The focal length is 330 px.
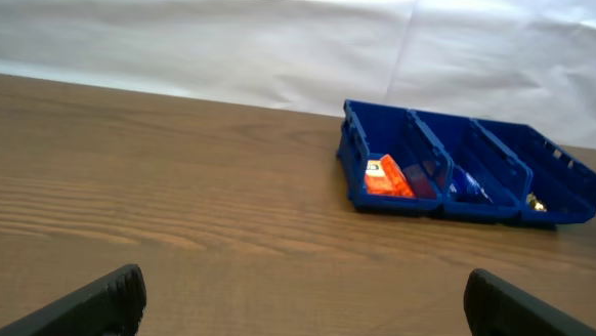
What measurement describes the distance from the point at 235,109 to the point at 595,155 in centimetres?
72.4

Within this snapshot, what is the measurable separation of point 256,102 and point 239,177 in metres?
0.217

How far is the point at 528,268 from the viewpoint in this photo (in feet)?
1.181

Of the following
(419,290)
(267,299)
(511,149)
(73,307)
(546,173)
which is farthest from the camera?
(511,149)

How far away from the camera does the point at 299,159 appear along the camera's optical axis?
0.480 m

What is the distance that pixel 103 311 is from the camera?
8.2cm

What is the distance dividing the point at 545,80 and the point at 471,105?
13.1 cm

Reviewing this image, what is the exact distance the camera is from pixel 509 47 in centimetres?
55.1

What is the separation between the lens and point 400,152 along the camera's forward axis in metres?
0.476

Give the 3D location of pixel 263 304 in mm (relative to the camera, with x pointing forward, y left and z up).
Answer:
(276, 29, -114)

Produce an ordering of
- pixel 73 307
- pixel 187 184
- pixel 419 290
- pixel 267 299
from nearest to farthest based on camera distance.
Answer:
1. pixel 73 307
2. pixel 267 299
3. pixel 419 290
4. pixel 187 184

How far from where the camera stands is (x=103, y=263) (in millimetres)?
284

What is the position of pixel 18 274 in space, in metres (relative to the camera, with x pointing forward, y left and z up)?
(0.264, 0.224, -0.085)

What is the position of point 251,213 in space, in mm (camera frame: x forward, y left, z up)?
(367, 51, -50)

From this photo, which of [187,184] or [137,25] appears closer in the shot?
[187,184]

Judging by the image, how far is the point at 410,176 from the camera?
43.5cm

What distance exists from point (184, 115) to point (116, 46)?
0.524 feet

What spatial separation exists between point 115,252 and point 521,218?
448mm

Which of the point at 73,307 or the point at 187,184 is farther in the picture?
the point at 187,184

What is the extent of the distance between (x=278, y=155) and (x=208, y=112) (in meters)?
0.166

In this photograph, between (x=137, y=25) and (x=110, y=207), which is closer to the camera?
(x=110, y=207)

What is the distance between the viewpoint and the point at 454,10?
516 mm

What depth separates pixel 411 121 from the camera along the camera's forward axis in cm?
45.5
